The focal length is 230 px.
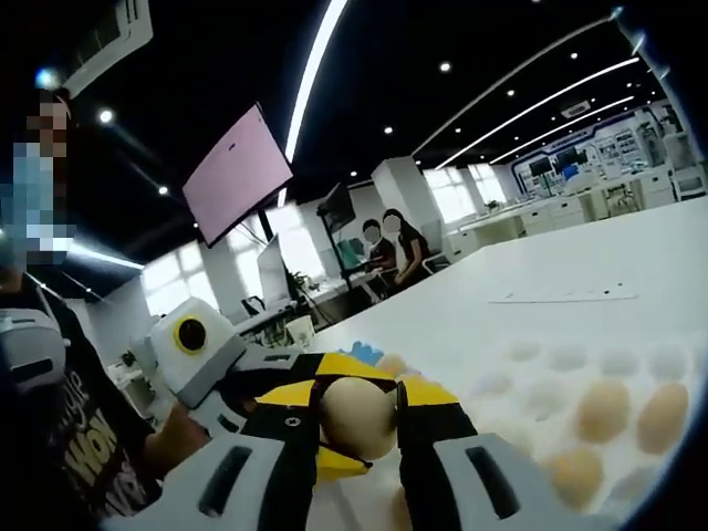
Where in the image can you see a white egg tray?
(552, 365)

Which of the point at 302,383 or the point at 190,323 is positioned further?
the point at 190,323

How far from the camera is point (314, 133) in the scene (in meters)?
2.873

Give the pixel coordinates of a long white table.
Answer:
(620,260)

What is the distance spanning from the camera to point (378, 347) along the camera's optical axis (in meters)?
0.433

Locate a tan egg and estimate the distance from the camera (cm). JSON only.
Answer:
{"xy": [357, 418], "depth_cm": 8.9}

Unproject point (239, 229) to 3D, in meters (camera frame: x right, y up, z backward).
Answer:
(-2.534, 0.945, -4.458)

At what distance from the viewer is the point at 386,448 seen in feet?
0.289

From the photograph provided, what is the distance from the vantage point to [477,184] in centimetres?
539.9

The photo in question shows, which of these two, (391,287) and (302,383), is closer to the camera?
(302,383)

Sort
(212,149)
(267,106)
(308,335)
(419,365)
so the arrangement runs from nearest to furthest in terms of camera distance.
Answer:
(419,365)
(308,335)
(212,149)
(267,106)

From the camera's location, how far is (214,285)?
4.213m

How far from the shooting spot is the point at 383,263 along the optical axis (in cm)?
259.5

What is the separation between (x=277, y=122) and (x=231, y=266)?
3.151m

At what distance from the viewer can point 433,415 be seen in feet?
0.231

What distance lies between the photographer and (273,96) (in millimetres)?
1864

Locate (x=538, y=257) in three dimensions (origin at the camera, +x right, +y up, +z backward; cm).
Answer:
(49.1, 4.6, -49.8)

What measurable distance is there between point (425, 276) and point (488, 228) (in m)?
1.382

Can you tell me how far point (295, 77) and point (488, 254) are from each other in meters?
2.441

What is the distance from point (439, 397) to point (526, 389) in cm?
11.4
